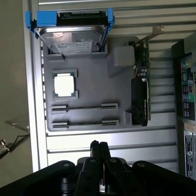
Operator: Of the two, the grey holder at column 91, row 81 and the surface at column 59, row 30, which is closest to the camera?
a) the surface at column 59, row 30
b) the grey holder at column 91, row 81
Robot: a
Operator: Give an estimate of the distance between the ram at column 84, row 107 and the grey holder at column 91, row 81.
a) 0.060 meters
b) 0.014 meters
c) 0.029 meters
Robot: a
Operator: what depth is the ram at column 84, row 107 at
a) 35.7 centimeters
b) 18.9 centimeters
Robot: a
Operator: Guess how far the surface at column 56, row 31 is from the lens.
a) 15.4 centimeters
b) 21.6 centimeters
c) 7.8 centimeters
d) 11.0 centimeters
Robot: b
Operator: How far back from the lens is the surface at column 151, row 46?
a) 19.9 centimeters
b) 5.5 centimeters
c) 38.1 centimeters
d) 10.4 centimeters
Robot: c
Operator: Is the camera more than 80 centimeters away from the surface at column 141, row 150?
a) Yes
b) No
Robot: b
